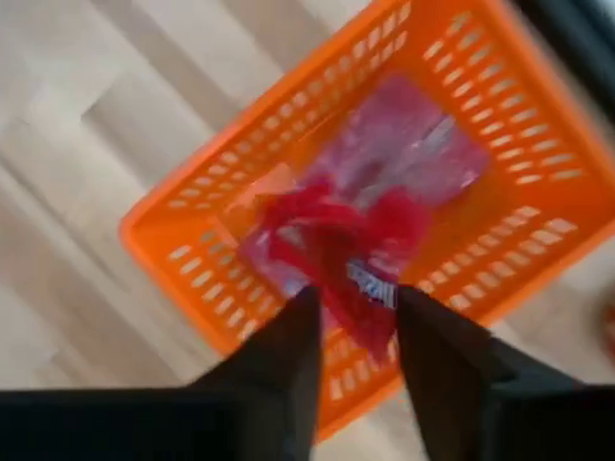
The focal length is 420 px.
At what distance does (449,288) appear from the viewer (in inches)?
6.90

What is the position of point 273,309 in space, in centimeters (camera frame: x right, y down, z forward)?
(-1.6, 3.8, 20.2)

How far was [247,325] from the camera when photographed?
175 millimetres

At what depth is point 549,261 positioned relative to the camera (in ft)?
0.479

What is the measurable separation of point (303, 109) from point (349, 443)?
0.173 metres

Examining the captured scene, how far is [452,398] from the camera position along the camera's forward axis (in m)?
0.069

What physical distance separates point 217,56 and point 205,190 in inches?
2.76

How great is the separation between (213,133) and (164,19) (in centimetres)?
5.7

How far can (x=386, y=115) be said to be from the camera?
18.6 cm

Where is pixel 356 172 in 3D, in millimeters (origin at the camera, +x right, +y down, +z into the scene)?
(23, -27, 192)

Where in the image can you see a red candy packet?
(350, 263)

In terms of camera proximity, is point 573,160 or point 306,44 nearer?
point 573,160

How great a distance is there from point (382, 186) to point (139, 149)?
0.119 meters

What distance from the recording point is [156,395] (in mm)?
36

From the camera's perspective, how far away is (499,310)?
0.147m

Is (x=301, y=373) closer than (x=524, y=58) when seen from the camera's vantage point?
Yes

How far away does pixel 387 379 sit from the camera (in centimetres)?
15.6

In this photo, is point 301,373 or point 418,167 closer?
point 301,373

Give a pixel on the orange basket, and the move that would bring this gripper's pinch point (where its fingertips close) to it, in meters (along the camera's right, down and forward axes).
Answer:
[546,192], offset (0.084, -0.034, 0.060)
